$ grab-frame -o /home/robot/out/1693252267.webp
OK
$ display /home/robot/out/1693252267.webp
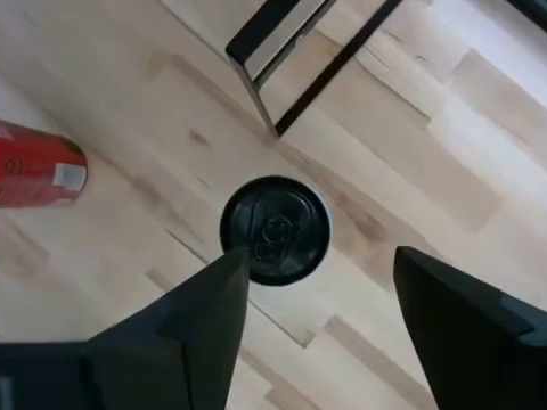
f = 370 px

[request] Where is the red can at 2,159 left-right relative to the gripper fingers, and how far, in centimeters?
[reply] 20 centimetres to the left
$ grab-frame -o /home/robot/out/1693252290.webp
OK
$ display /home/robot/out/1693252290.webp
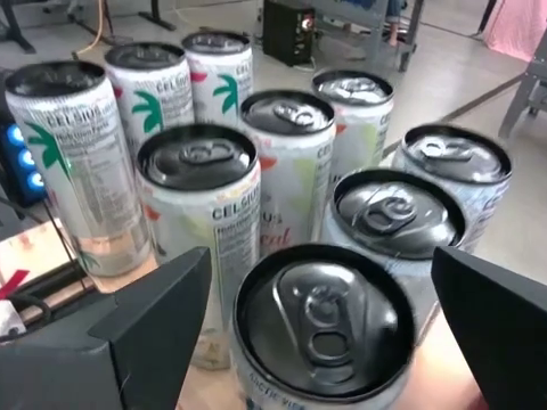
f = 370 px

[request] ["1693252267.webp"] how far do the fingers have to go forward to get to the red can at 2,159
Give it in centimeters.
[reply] about 14 centimetres
